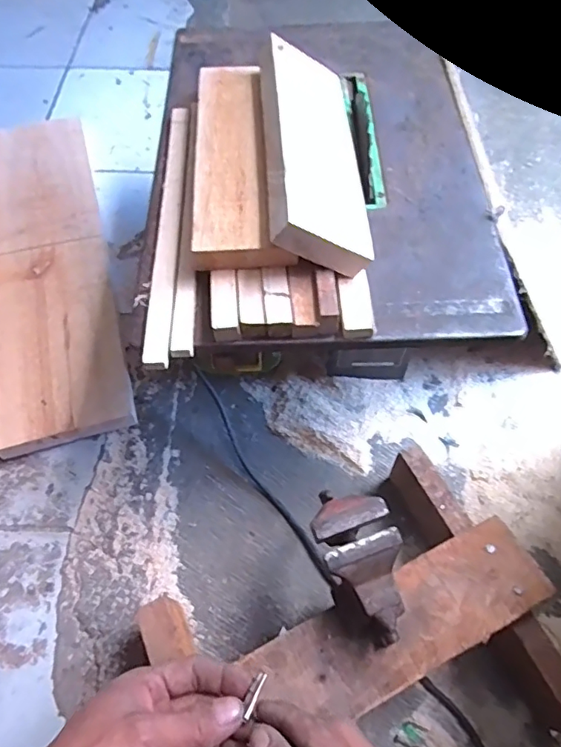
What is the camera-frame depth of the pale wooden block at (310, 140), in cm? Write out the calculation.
Opposite edges: (285, 40), (327, 267)
Actual size parallel to the image plane ≈ 20.7 cm
Size in pixels = sqrt((327 - 285)^2 + (267 - 40)^2) = 231 px
Focal length ≈ 530 px
Distance from the camera = focal length * actual size / size in pixels = 530 * 20.7 / 231 = 47.5 cm
